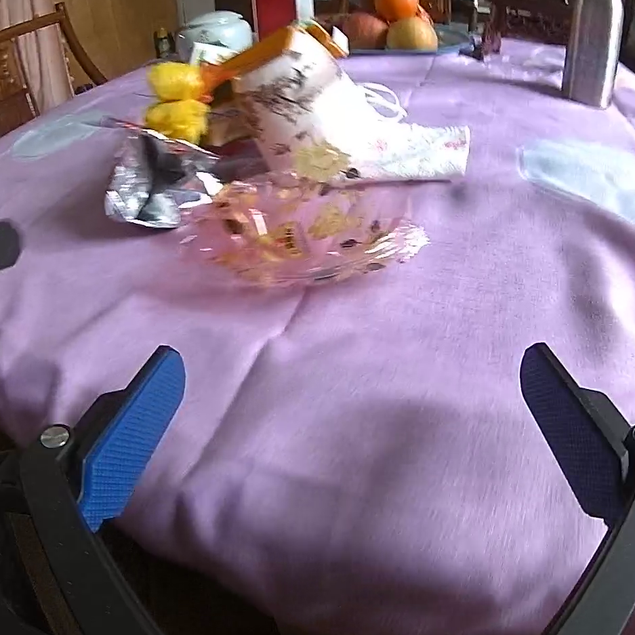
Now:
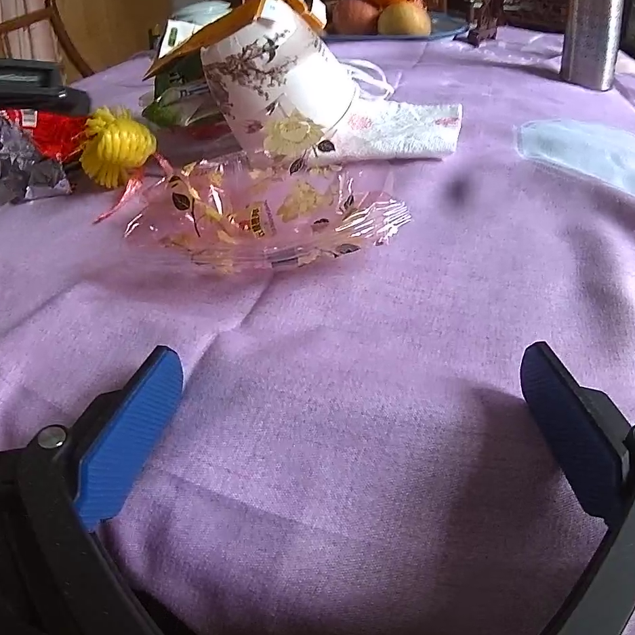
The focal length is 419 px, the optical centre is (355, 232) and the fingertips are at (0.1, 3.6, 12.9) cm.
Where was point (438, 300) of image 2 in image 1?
[450, 310]
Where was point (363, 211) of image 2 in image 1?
[388, 235]
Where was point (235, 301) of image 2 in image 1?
[276, 311]
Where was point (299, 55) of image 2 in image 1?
[324, 84]
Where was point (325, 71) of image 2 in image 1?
[346, 98]
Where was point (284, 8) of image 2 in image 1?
[311, 41]
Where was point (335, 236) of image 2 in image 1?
[365, 257]
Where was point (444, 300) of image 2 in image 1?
[456, 310]
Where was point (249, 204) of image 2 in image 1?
[282, 223]
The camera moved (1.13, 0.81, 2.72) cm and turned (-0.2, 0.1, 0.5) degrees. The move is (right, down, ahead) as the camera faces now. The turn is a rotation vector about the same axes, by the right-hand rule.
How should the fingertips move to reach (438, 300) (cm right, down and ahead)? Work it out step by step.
Same point in image 1: (450, 310)
Lens distortion: too large to triangulate
Depth ≈ 14.9 cm
Right of the camera = (x − centre x) × depth / focal length = (438 − 355) × 14.9 / 419 = 3.0 cm
Down from the camera = (y − centre y) × depth / focal length = (300 − 232) × 14.9 / 419 = 2.4 cm
Offset = (right, down, depth) − fingertips = (3.0, 2.4, 14.9) − (0.1, 3.6, 12.9) = (2.9, -1.2, 2.0) cm
Between the fingers? no
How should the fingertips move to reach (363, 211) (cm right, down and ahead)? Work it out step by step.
Same point in image 1: (388, 235)
Lens distortion: small
Corrected for the turn = (388, 235) rotated by (0.2, -0.1, -0.5) degrees = (387, 233)
Disparity in x = 387 − 363 = 24 px
Pixels from centre = 387 − 355 = 32 px
Depth = (focal length × move right − pixels from centre × move ahead) / disparity = (419 × 1.13 − 32 × 2.72) / 24 = (473.47 − 87.04) / 24 = 386.43 / 24 = 16.1 cm
Right of the camera = (x − centre x) × depth / focal length = (363 − 355) × 16.1 / 419 = 0.3 cm
Down from the camera = (y − centre y) × depth / focal length = (211 − 232) × 16.1 / 419 = -0.8 cm
Offset = (right, down, depth) − fingertips = (0.3, -0.8, 16.1) − (0.1, 3.6, 12.9) = (0.2, -4.4, 3.2) cm
Between the fingers? no
